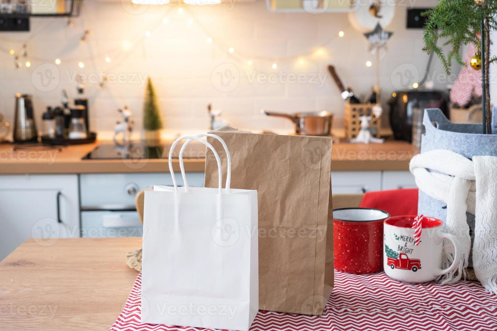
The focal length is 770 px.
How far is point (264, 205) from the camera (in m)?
1.226
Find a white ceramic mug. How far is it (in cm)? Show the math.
Position in the image: (413, 254)
Opposite edges: (384, 240), (457, 262)
Span in the image = sqrt((457 - 384)^2 + (262 - 240)^2) = 76 px
Actual span ≈ 12.8 cm
Depth = focal length * actual span / span in the image = 770 * 12.8 / 76 = 129.7 cm
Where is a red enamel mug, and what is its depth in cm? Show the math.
Position in the image: (358, 239)
Opposite edges: (358, 273), (359, 208)
Span in the image = sqrt((359 - 358)^2 + (273 - 208)^2) = 65 px
Actual span ≈ 11.2 cm
Depth = focal length * actual span / span in the image = 770 * 11.2 / 65 = 132.7 cm
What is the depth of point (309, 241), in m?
1.218
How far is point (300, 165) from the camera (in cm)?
121.4
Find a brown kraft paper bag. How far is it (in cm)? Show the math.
Position in the image: (285, 213)
Opposite edges: (264, 135), (312, 314)
Span in the image = sqrt((312 - 264)^2 + (314 - 135)^2) = 185 px
Actual span ≈ 29.5 cm
Depth = focal length * actual span / span in the image = 770 * 29.5 / 185 = 122.8 cm
